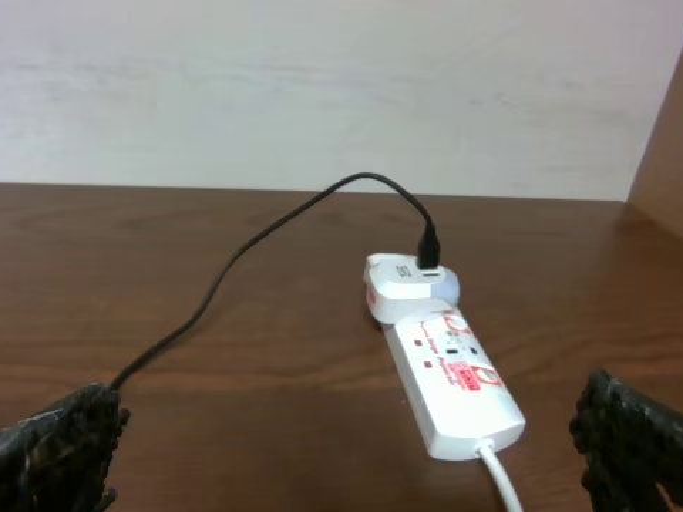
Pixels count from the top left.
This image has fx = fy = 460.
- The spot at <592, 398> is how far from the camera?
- 86 millimeters.
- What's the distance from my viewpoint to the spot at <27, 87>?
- I'd say 511 millimeters.
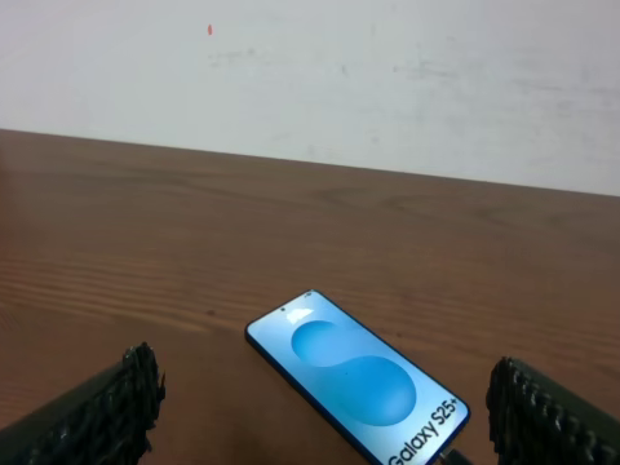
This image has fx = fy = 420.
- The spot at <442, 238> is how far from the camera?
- 464 millimeters.
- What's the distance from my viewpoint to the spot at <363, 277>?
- I'd say 395 millimeters.
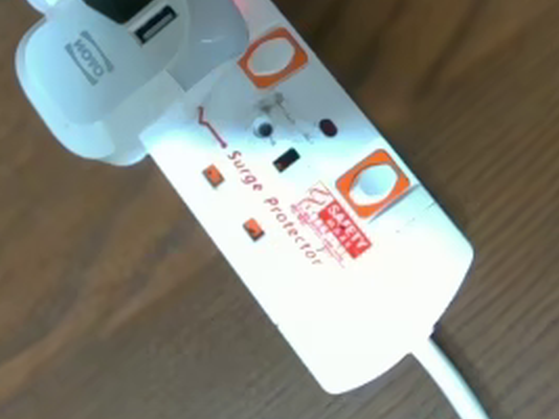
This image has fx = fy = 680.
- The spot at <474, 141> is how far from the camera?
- 241 millimeters.
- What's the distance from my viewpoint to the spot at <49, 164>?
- I'd say 260 millimeters.
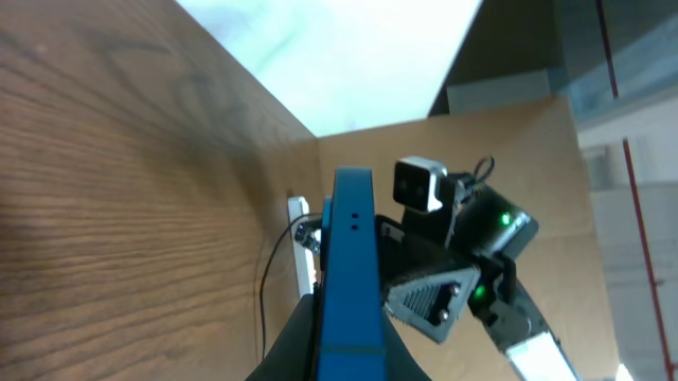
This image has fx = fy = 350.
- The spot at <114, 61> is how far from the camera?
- 267 millimeters.
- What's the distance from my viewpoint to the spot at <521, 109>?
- I'd say 1017 millimeters.
